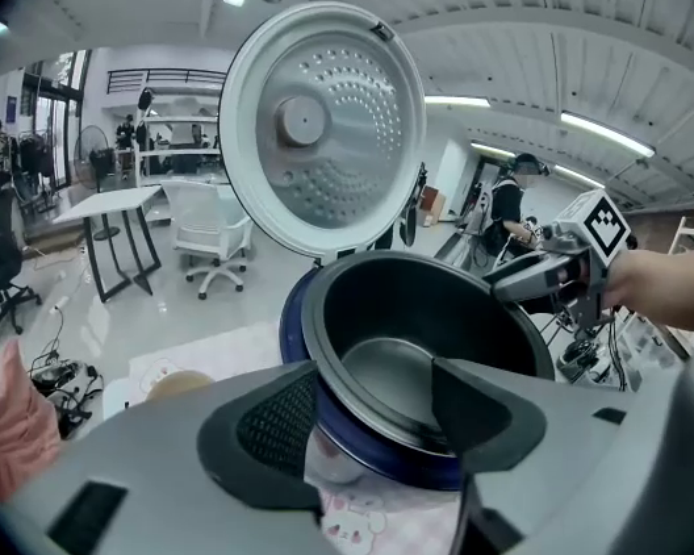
(1) which is deeper pixel (377, 124) or pixel (274, 112)
Solution: pixel (377, 124)
(2) What distance is pixel (195, 336) from the camera at? Round it. Spell it out.
Solution: one hundred seventeen centimetres
(3) If you measured from the camera, would pixel (322, 126) or pixel (434, 121) be closer?
Solution: pixel (322, 126)
(4) Which is the more faraway one, pixel (321, 305) or pixel (462, 441)?
Solution: pixel (321, 305)
(5) In three-dimensional space, how far apart are pixel (274, 112) and pixel (434, 121)? Round it. Spell it out.
Solution: five hundred fourteen centimetres
